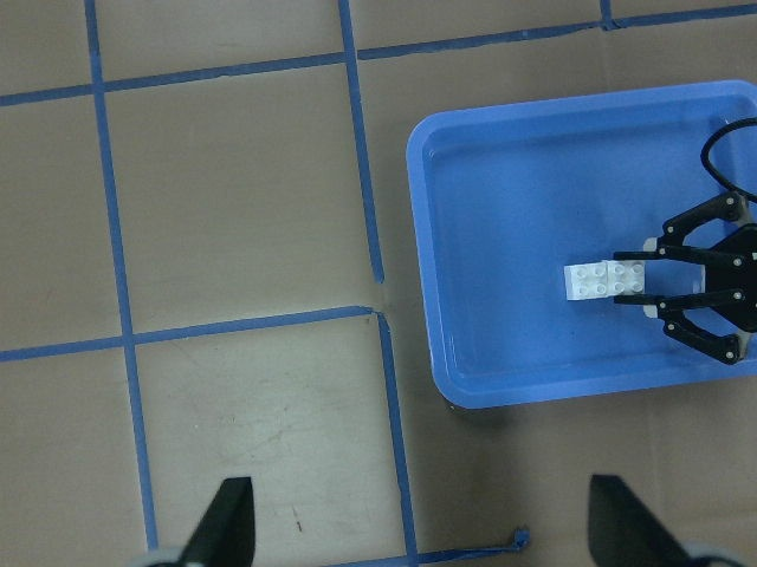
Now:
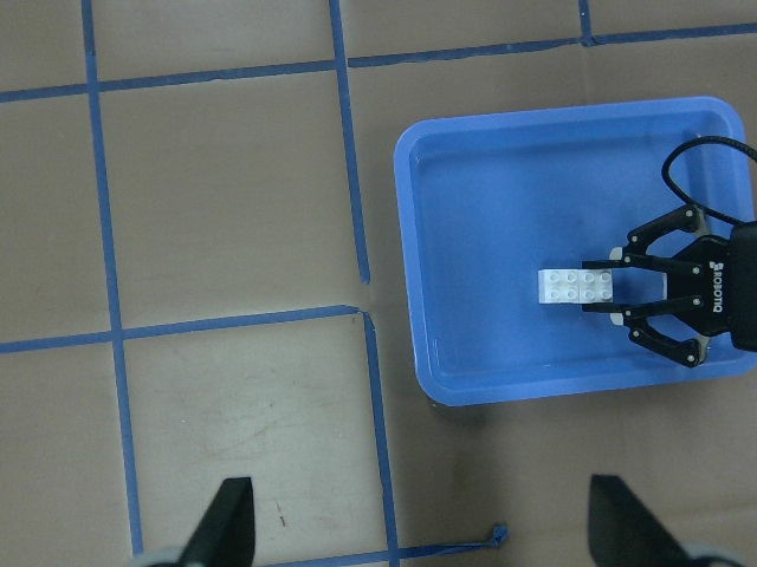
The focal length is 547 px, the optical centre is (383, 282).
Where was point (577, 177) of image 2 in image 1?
[599, 168]
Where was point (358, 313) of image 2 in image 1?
[373, 314]
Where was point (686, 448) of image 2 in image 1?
[717, 449]
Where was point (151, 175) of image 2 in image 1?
[159, 176]
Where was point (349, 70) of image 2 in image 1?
[359, 62]
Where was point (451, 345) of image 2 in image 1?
[469, 345]
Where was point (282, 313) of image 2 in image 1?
[294, 315]
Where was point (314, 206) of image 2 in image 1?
[325, 204]
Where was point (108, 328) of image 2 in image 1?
[119, 334]
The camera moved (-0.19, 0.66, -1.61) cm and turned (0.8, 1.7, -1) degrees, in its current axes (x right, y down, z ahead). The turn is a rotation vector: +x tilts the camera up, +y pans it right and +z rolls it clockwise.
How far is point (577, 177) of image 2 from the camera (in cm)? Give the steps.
In image 1: (599, 168)
Lens distortion: small
Without the rotation = (599, 168) rotated by (-0.8, -1.7, 1) degrees = (582, 181)
Parallax in x = 582 − 577 = 5 px, too small to triangulate
Estimated depth ≈ 54.0 cm
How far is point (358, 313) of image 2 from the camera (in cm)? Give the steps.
In image 1: (373, 314)
Lens distortion: small
Without the rotation = (373, 314) rotated by (-0.8, -1.7, 1) degrees = (356, 321)
Parallax in y = 321 − 313 = 8 px, too small to triangulate
Estimated depth ≈ 53.1 cm
